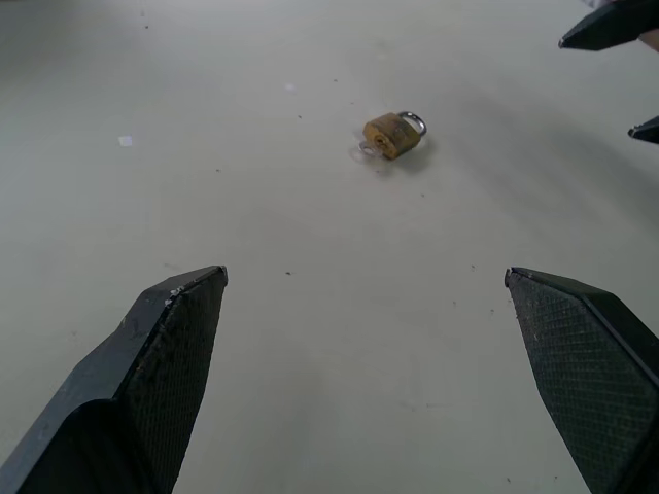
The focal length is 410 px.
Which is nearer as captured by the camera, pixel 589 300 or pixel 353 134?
pixel 589 300

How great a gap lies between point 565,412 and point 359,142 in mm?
167

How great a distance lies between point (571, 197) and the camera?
0.801 feet

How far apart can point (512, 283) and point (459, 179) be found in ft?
0.431

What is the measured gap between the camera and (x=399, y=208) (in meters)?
0.196

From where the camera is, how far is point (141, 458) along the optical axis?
0.199 feet

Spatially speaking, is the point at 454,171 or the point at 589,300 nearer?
the point at 589,300

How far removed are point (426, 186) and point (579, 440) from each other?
0.511 feet

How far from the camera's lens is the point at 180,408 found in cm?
7.2

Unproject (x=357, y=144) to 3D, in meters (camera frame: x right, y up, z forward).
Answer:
(0.015, 0.055, 0.213)

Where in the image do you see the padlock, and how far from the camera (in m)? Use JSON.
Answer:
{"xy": [393, 133], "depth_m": 0.215}

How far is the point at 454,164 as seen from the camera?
0.231 metres

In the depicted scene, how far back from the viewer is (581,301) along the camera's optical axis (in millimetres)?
73

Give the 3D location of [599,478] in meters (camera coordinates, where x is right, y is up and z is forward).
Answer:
(0.044, -0.037, 0.065)

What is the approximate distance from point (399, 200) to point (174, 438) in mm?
154

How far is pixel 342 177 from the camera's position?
0.196 m

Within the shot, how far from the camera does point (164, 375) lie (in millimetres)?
66
